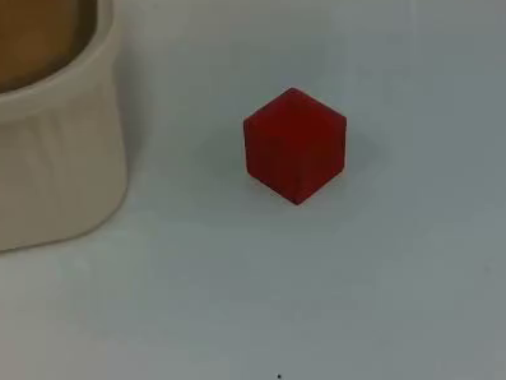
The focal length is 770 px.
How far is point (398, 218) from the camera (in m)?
0.518
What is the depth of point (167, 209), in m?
0.533
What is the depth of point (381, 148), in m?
0.563
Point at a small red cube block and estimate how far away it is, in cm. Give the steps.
Pixel: (295, 144)
Endpoints: (251, 115), (338, 173)
Apparent size = √((338 - 251)² + (173 - 115)²) = 105 px
Physical size ≈ 7.3 cm
Depth = focal length · physical size / apparent size = 770 · 7.3 / 105 = 53.5 cm
